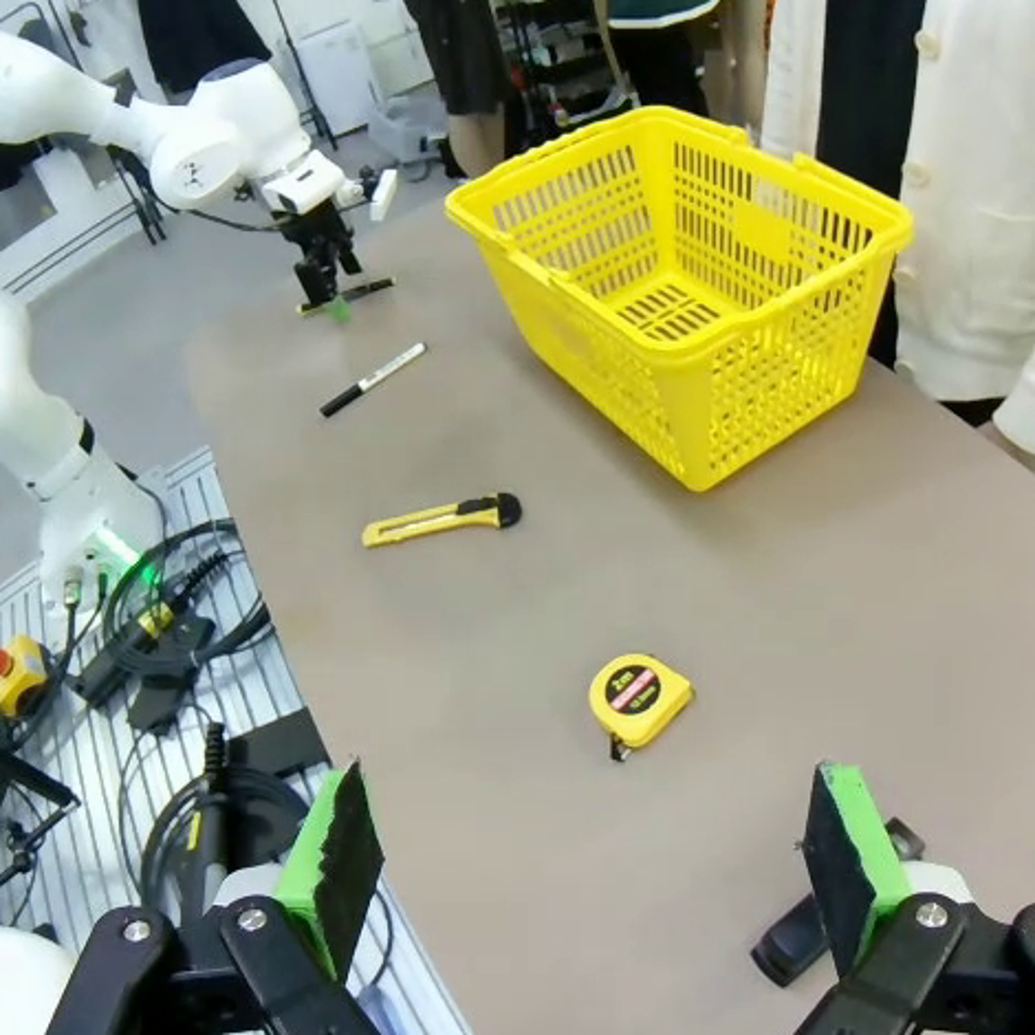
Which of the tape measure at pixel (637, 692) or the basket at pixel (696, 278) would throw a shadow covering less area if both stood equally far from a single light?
The tape measure
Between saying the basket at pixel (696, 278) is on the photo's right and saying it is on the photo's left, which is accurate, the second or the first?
The first
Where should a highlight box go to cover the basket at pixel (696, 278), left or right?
Right
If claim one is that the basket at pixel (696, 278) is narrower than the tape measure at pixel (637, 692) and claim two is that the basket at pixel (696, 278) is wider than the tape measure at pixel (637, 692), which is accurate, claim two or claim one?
Claim two
